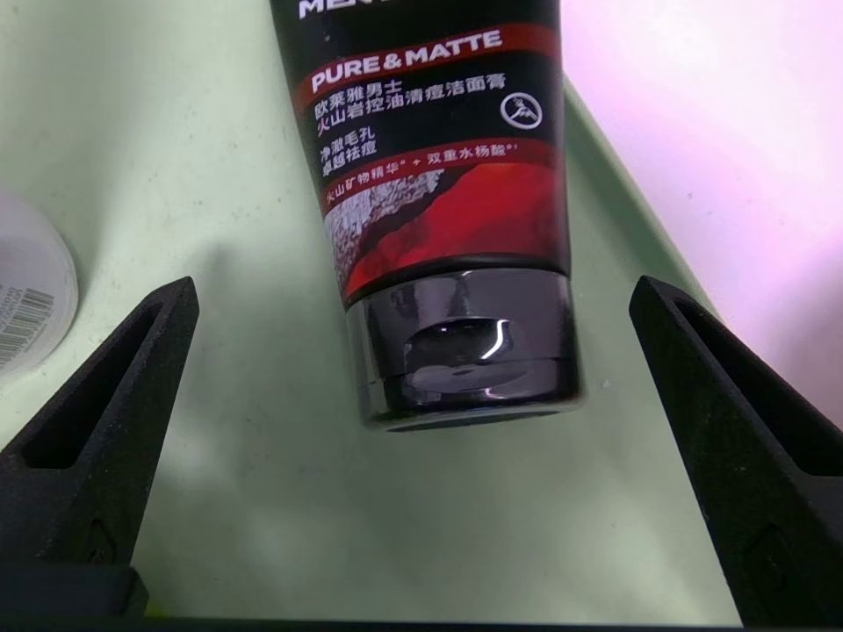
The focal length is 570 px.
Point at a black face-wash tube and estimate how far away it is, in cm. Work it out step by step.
Pixel: (426, 75)
Edge pixels: (324, 216), (564, 202)
Size in pixels = √((564 - 324)² + (216 - 202)²) = 240 px
Physical size ≈ 5.0 cm
Depth = focal length × physical size / size in pixels = 570 × 5.0 / 240 = 11.9 cm
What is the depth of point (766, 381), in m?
0.086
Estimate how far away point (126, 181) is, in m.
0.150
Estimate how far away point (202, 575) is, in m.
0.141
